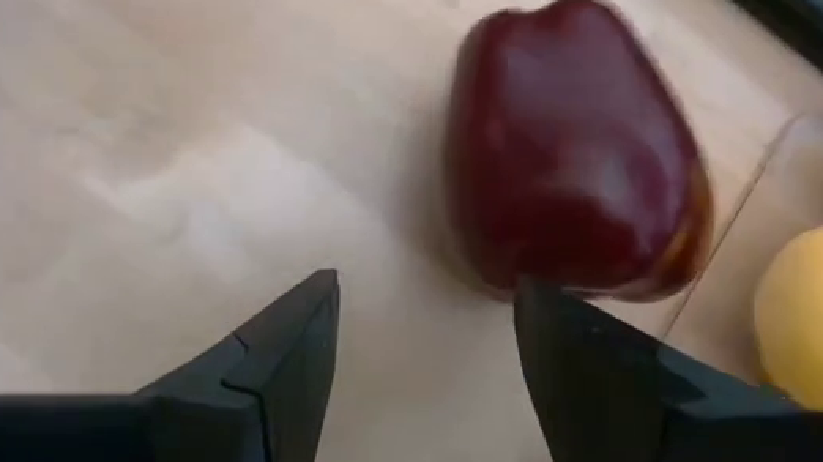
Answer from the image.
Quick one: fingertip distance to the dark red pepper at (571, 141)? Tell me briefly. It's 2.0 inches.
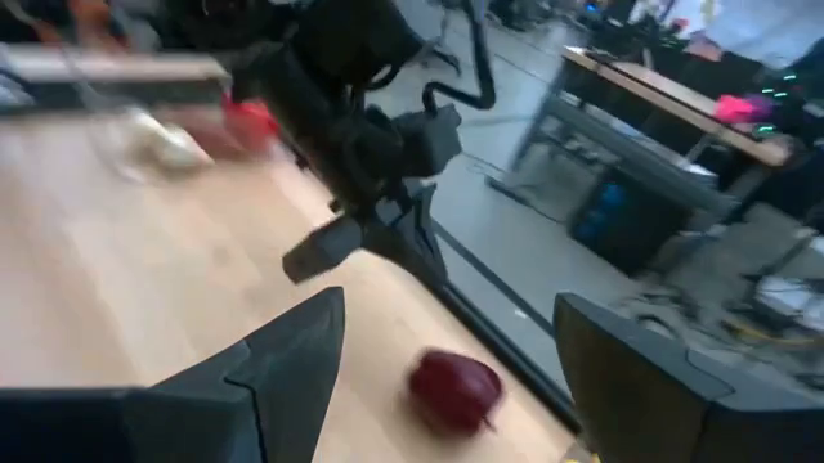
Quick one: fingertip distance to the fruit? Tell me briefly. It's 10.7 inches.
